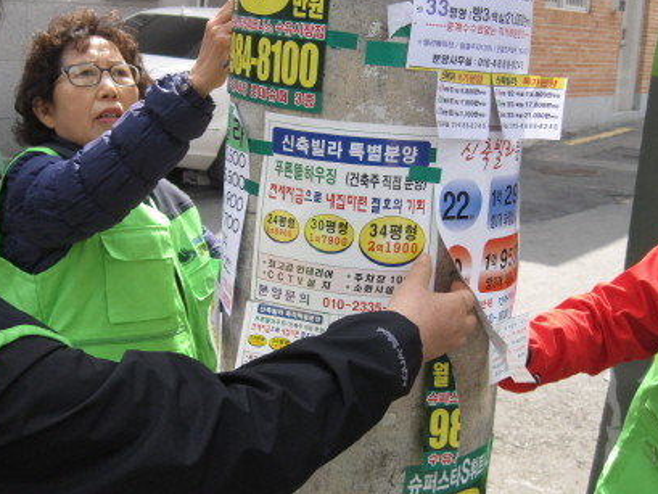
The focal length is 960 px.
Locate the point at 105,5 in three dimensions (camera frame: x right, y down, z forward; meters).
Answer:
(-2.65, -2.86, 11.17)

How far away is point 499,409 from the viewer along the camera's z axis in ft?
15.8

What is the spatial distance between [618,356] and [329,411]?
3.27 ft

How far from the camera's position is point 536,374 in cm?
198

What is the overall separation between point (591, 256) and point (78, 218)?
20.5 ft

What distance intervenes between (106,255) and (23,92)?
0.62 meters

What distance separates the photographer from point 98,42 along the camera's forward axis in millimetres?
2773

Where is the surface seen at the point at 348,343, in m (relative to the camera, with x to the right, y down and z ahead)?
(0.03, 0.14, 1.35)

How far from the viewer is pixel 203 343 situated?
272cm

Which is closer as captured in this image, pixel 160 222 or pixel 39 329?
pixel 39 329

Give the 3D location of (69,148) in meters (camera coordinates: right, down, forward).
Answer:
(-0.71, -0.27, 2.60)

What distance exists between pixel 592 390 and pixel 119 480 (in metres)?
4.34

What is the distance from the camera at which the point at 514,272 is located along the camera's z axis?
1874mm

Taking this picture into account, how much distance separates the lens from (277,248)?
1.74m

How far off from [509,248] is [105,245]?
3.53 feet

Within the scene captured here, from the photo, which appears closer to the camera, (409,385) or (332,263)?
(409,385)

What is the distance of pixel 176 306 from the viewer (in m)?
2.53

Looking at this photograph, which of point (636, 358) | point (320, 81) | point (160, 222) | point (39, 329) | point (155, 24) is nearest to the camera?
point (39, 329)

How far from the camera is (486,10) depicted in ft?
5.44

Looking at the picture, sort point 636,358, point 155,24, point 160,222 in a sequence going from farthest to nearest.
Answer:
point 155,24 → point 160,222 → point 636,358

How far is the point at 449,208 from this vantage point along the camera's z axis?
5.56 feet

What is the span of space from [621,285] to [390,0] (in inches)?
33.9
